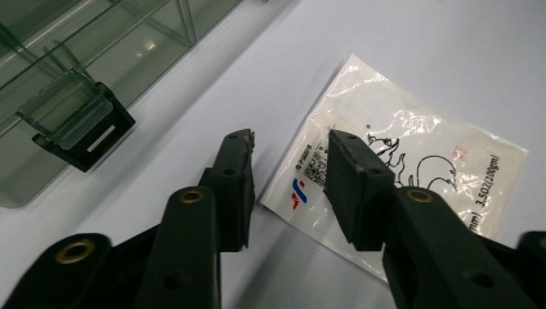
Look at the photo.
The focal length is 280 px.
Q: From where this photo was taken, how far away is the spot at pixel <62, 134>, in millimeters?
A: 88
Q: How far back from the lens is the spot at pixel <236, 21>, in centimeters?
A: 14.3
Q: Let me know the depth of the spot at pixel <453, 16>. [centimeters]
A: 15.5
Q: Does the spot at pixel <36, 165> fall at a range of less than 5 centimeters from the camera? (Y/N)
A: N
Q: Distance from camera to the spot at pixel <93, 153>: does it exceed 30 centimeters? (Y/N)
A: N
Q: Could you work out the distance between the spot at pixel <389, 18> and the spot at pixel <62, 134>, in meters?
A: 0.160
